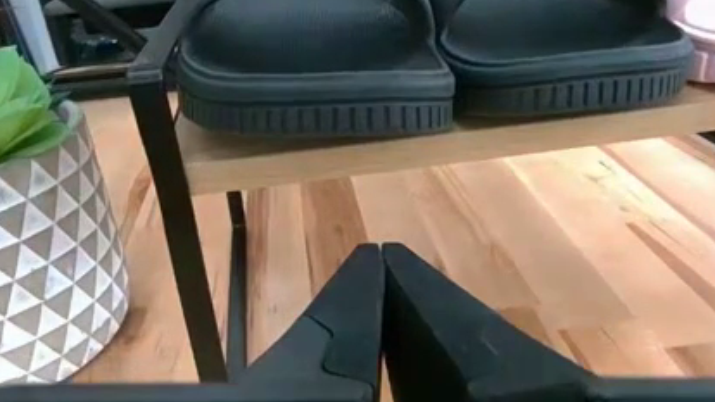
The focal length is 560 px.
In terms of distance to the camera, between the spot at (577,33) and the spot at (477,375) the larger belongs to the spot at (577,33).
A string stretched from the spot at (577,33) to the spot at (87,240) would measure twenty-five centimetres.
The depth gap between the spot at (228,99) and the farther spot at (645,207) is twenty-four centimetres.
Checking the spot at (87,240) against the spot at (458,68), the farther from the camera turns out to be the spot at (87,240).
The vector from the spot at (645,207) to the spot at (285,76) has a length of thirty-four centimetres.
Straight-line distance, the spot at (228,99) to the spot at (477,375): fifteen centimetres.
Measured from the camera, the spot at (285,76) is nineteen centimetres away.
